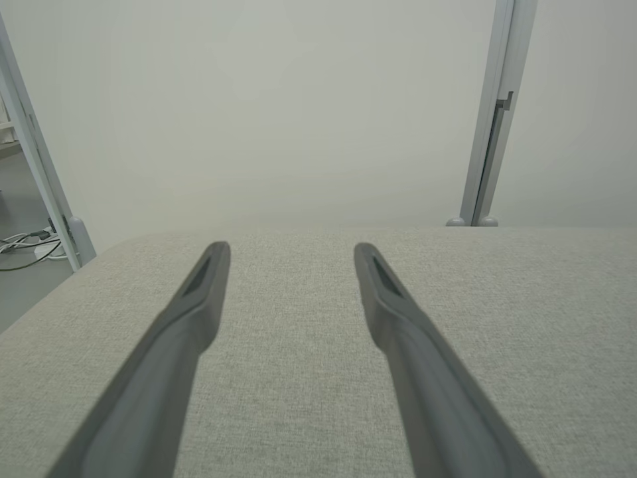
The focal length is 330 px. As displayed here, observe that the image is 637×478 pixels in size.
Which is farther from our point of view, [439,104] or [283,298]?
[439,104]

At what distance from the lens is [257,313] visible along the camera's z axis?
11.63 inches

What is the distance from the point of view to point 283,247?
0.403m

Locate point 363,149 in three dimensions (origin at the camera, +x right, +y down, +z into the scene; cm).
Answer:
(9.3, -18.7, 67.9)

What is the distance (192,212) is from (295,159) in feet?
0.970

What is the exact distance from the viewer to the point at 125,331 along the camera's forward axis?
283 mm

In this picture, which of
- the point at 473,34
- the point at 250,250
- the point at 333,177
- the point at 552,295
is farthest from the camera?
the point at 333,177

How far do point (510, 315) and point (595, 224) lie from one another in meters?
0.641

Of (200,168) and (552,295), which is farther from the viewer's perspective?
(200,168)

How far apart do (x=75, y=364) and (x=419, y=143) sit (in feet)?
2.128

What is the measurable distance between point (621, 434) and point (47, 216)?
185.3cm

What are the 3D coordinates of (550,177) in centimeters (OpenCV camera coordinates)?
(48.1, -12.8, 68.7)

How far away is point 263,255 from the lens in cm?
39.0

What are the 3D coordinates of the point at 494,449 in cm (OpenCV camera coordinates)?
(2.8, 3.3, 5.3)

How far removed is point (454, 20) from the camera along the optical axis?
0.554m

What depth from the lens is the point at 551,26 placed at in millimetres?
552

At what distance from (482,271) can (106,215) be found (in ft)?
2.837

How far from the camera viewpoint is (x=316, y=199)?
74.5cm

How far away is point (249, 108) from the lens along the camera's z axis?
65.2 centimetres

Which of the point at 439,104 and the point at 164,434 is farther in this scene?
the point at 439,104

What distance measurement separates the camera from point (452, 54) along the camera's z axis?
0.581m

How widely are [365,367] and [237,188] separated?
58.9cm

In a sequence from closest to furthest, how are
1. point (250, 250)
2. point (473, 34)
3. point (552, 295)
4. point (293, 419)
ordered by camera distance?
point (293, 419) < point (552, 295) < point (250, 250) < point (473, 34)
